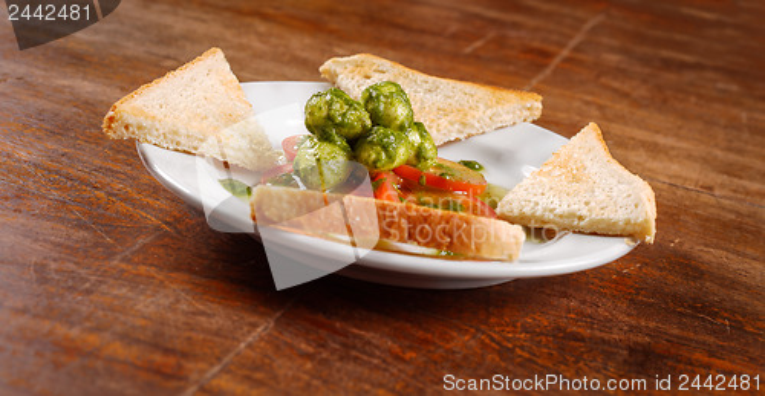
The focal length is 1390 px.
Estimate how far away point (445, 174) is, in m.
0.674
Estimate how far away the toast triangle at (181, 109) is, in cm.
67.5
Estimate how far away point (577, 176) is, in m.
0.650
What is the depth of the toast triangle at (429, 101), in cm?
77.9
